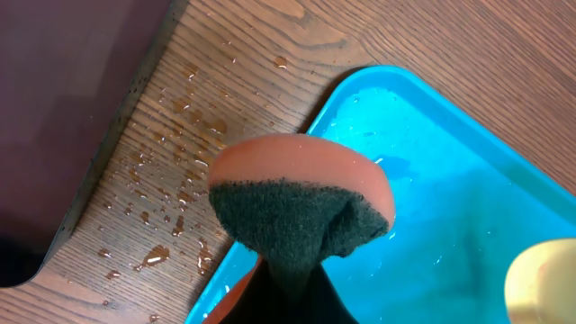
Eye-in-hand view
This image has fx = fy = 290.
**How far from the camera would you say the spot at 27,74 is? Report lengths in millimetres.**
The camera is 205mm from the spot at 27,74.

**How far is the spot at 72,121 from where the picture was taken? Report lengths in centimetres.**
The camera is 21cm from the spot at 72,121.

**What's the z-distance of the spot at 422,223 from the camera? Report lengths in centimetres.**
Estimated at 26cm.

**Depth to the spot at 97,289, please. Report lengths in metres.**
The spot at 97,289 sits about 0.24m away.

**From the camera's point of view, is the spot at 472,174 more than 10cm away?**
yes

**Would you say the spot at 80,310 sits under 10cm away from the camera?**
no

